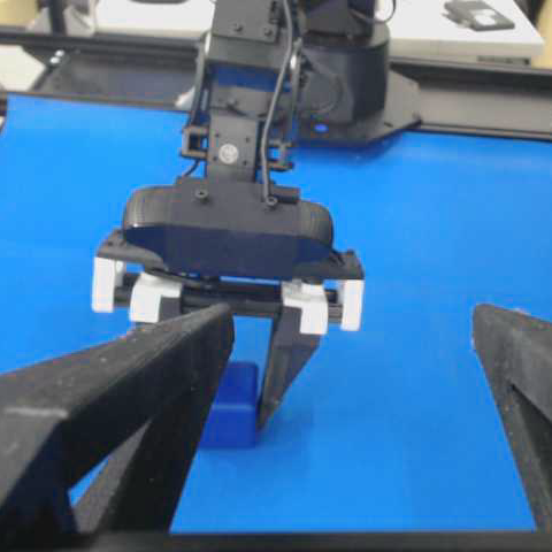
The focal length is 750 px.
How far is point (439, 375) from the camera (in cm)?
51.8
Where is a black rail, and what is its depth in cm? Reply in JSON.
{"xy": [515, 109], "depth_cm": 84.9}
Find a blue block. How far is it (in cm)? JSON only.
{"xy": [229, 405], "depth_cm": 43.3}
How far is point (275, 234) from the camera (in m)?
0.337
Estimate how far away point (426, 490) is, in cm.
44.5
